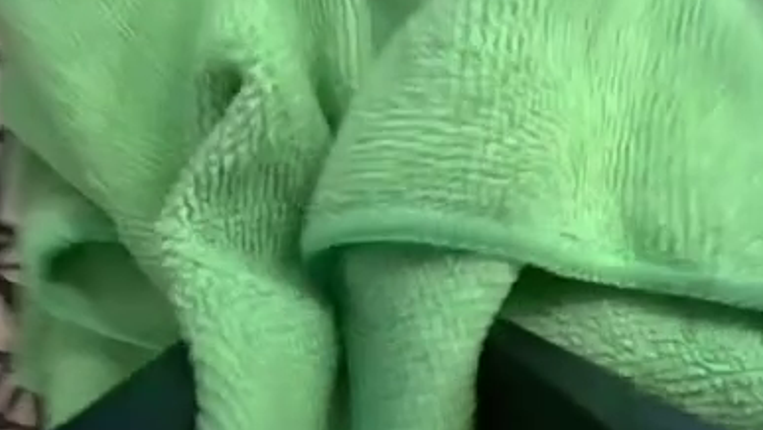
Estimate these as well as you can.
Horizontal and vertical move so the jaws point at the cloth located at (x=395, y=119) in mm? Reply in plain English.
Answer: Move the gripper 3 mm to the right and 38 mm up.
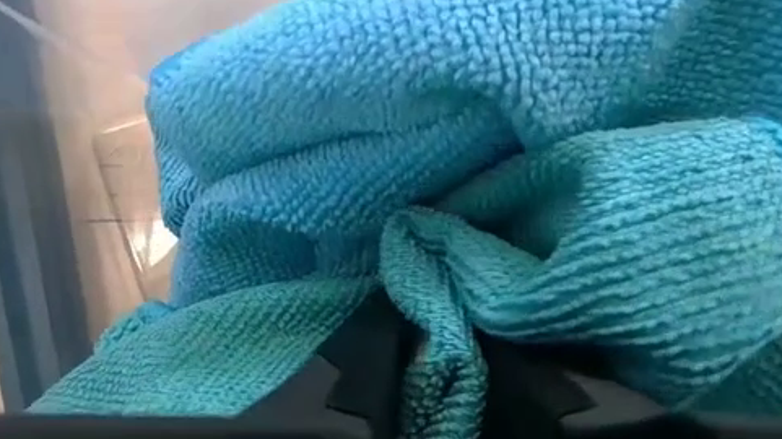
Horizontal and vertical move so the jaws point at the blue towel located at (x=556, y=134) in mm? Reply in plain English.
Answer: Move the gripper 16 mm to the right and 41 mm up.
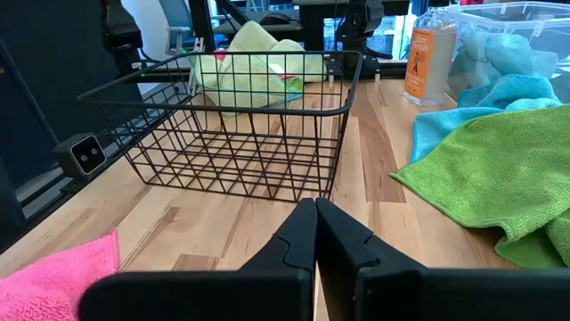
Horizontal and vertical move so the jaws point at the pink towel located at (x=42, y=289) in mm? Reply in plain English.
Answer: Move the gripper 209 mm to the left and 121 mm down.
